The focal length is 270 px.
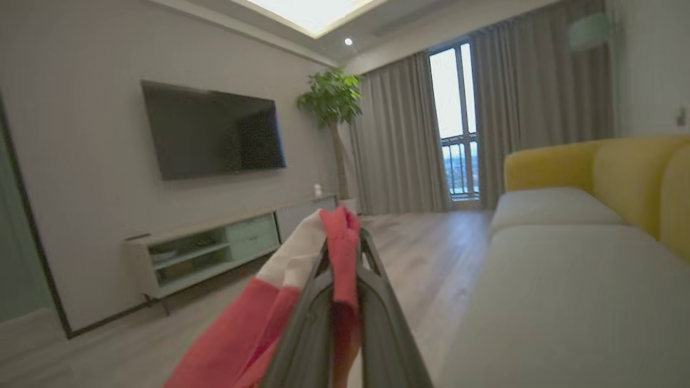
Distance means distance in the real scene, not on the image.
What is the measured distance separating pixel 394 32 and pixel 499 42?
49.67 inches

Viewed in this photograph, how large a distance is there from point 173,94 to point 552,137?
359.5 centimetres

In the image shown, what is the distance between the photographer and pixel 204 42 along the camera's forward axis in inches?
89.55

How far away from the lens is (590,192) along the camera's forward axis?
196.2 cm

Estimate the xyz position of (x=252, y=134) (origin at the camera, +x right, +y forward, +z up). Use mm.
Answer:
(-893, 2544, 779)

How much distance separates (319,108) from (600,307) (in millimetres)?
3234

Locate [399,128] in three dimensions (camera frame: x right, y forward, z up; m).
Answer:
(0.755, 3.658, 1.209)

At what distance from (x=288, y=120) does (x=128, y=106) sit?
1540 millimetres

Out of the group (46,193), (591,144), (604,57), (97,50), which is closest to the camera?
(46,193)

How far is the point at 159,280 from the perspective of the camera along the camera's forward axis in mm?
1796

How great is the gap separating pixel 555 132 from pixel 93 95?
4021 millimetres

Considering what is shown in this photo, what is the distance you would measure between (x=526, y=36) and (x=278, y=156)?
2910mm

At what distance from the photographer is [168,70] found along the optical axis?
2.039 m

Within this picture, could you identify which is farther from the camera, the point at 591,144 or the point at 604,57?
the point at 604,57

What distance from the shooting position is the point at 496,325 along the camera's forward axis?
0.558m

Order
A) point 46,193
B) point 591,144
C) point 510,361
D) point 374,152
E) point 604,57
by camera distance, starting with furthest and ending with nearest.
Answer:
point 374,152 > point 604,57 > point 591,144 > point 46,193 > point 510,361

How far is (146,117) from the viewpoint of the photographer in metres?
1.910

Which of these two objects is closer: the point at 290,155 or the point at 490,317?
the point at 490,317

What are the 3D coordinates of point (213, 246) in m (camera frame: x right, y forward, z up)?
(-0.991, 1.999, -0.231)

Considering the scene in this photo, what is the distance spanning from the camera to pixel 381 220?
11.698 ft

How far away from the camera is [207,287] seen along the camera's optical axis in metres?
2.104

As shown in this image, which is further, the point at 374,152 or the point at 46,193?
the point at 374,152

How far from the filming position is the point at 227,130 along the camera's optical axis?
7.670 ft
